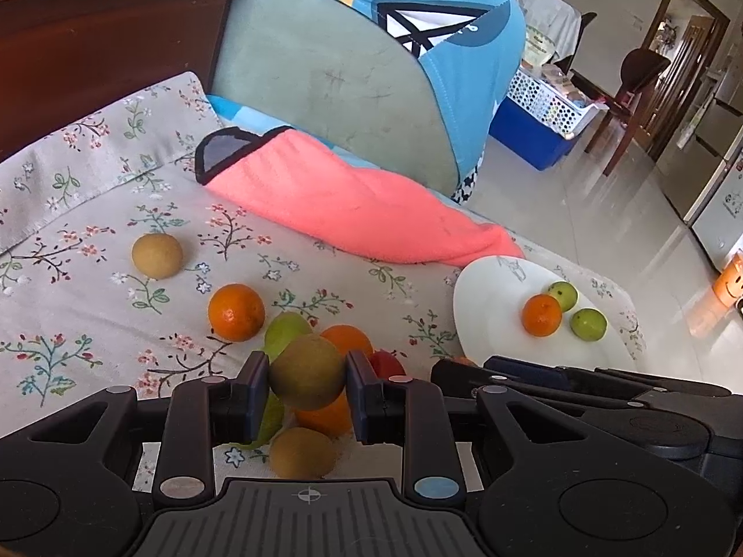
- Hey, how wide's the brown-green fruit @ (x=308, y=372)? Answer in a sentence.
- I'd say 0.025m.
- What's the camera depth reading for the green fruit @ (x=589, y=322)? Tell me briefly.
- 0.314m from the camera.
- Which one is more distant from the lens: the flowery cloth @ (x=14, y=304) or the brown-green fruit @ (x=308, y=372)? Answer in a sentence.
- I'd go with the flowery cloth.
- For the log: distance between the brown-green fruit @ (x=308, y=372) and the flowery cloth @ (x=14, y=304)? Tell me briefly.
- Roughly 0.181m.
